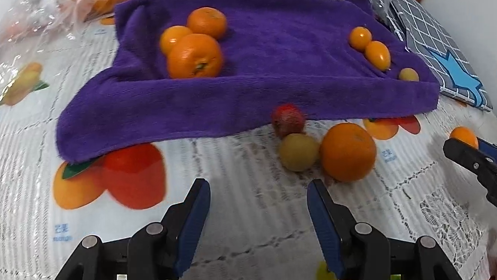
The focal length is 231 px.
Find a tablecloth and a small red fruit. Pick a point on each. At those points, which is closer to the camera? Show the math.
Tablecloth: at (248, 233), depth ~ 11.6 cm
Small red fruit: at (287, 121), depth ~ 15.1 cm
Compare the depths: 11.6 < 15.1
Answer: tablecloth
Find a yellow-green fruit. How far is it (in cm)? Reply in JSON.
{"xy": [298, 153], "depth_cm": 13.8}
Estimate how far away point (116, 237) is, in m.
0.10
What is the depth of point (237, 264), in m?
0.10
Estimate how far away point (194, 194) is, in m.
0.10
